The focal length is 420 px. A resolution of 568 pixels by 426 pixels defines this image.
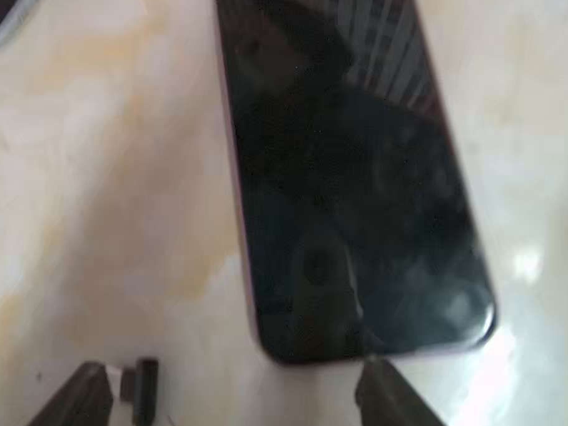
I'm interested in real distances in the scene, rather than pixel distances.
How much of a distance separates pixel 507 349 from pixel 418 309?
0.090 feet

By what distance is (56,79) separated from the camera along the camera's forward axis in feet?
0.54

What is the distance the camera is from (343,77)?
14.9 centimetres

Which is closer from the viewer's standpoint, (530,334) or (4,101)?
(530,334)

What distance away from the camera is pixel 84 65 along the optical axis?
0.537ft

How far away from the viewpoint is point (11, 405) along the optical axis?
14.7 cm

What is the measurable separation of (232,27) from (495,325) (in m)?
0.13

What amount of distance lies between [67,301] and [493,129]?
0.16 meters

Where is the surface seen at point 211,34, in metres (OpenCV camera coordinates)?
(-0.030, -0.069, 0.162)

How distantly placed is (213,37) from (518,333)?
5.49 inches

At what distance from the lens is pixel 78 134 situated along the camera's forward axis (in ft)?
0.52

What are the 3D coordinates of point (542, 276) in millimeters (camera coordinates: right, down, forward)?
(77, 16, 143)

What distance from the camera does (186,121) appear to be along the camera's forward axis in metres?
0.16

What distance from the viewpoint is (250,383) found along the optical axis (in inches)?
5.62

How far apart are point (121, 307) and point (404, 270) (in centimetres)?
9.5

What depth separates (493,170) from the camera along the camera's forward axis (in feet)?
0.49

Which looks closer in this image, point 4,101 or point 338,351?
point 338,351

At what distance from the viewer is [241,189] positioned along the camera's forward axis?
146mm

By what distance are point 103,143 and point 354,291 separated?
4.16 inches

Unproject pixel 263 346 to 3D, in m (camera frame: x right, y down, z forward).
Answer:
(-0.008, 0.038, 0.139)

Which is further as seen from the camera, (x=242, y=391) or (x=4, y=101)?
(x=4, y=101)
